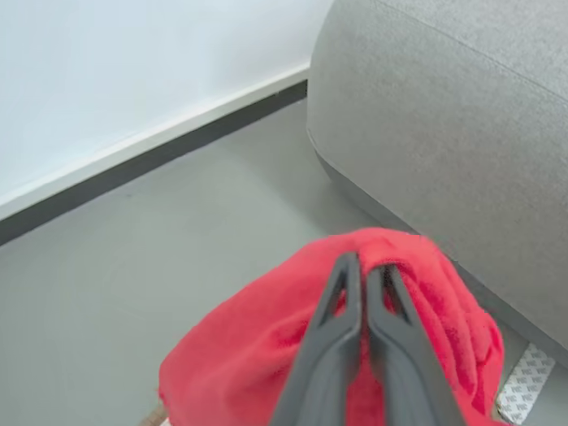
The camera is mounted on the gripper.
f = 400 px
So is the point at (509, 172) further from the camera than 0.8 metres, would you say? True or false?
false
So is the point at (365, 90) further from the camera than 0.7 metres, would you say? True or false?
false
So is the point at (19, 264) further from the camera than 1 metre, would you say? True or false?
false
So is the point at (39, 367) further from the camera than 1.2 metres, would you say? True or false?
false
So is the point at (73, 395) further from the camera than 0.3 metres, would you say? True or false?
true
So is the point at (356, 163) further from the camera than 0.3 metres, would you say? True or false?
true
